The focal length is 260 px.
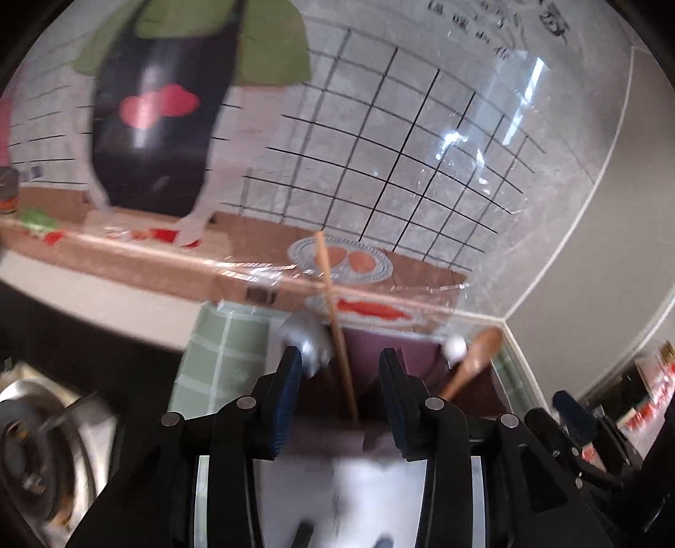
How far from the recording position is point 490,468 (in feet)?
0.177

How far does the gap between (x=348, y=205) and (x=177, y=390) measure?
23.3cm

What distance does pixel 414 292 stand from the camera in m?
0.317

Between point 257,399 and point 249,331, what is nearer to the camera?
point 257,399

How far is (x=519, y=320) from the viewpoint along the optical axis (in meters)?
0.358

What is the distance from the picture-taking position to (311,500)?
0.162 m

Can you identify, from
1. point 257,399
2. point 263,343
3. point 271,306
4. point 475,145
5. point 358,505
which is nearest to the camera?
point 257,399

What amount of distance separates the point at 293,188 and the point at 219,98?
0.357ft

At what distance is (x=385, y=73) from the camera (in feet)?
0.512

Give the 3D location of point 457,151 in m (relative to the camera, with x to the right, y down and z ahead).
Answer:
(0.113, -0.127, 0.205)

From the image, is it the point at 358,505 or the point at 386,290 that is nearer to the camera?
the point at 358,505

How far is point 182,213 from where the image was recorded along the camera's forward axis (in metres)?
0.219

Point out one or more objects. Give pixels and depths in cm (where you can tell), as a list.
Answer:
- wooden spoon [473,358]: 21.1 cm
- gas stove burner [38,447]
- chopstick [336,325]: 18.8 cm
- green checked cloth [220,363]: 23.2 cm
- holder [367,350]: 19.8 cm

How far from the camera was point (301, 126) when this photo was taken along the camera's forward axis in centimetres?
18.4

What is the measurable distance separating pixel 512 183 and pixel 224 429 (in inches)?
12.68

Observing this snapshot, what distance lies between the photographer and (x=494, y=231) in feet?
0.880

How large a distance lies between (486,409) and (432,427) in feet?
0.547

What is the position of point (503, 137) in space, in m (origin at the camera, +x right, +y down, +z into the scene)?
(0.167, -0.150, 0.192)
